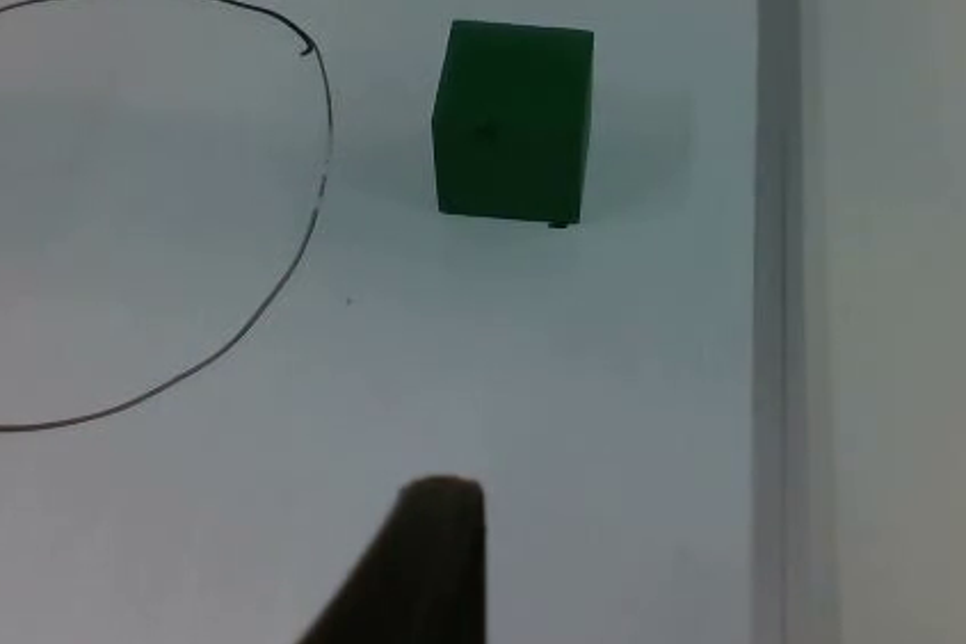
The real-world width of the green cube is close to 5.0 cm.
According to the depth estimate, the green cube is 45.6 cm from the camera.
